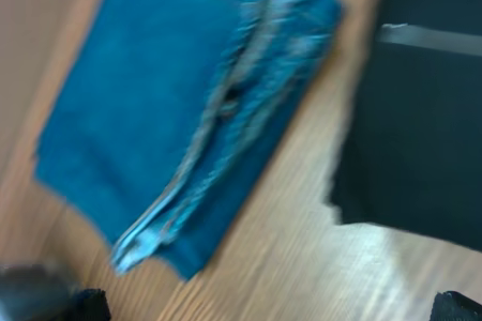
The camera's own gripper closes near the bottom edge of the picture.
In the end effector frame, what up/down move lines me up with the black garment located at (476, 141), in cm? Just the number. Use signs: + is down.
-0.2
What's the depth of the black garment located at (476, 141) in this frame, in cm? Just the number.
22.2
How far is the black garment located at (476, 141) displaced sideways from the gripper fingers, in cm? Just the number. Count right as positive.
+13.2
